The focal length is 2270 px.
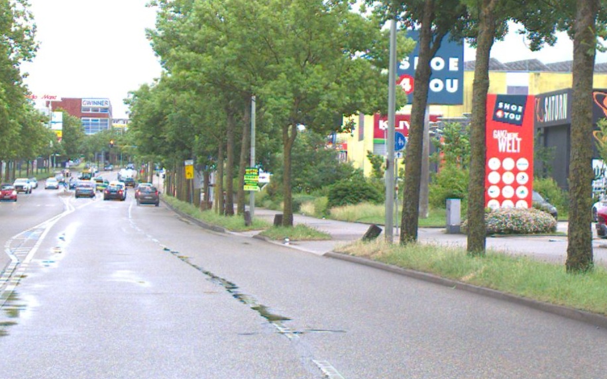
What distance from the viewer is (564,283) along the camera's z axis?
2826 cm

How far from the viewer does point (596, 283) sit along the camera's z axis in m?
26.9

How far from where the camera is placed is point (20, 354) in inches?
759

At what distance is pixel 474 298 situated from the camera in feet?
94.8

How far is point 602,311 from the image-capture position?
80.9 feet

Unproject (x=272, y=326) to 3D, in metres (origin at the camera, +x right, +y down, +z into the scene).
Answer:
(-0.32, 1.40, 23.36)

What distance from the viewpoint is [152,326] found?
23.2 meters

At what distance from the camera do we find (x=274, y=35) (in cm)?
6830

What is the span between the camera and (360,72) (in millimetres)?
67295

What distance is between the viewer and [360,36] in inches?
2678
